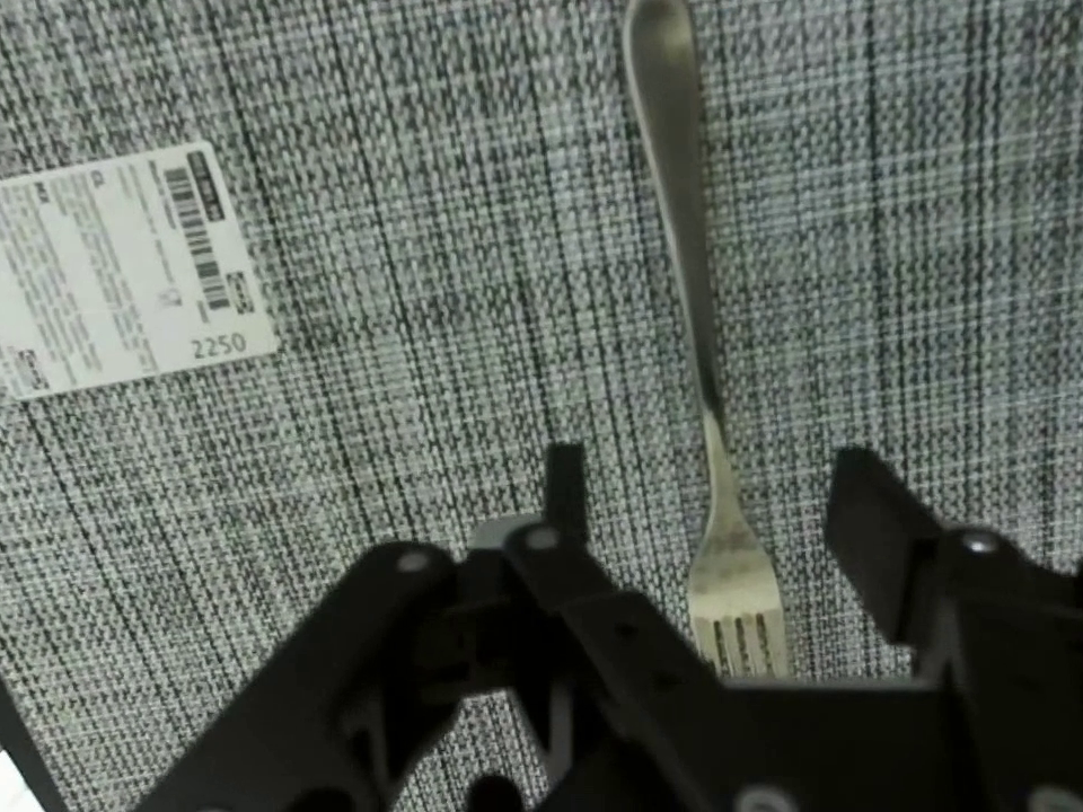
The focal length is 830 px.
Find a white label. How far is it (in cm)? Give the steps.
Position in the image: (103, 272)
Opposite edges: (78, 166), (120, 381)
Size in pixels = √((120 − 78)² + (381 − 166)²) = 219 px
Physical size ≈ 4.4 cm
Distance = focal length × physical size ÷ size in pixels = 830 × 4.4 ÷ 219 = 16.7 cm
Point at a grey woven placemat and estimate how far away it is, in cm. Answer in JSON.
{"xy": [413, 338], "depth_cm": 17.5}
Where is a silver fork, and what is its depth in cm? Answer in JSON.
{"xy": [686, 226], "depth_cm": 16.7}
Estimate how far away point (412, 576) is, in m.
0.112
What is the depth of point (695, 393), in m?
0.182
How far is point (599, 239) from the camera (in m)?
0.169
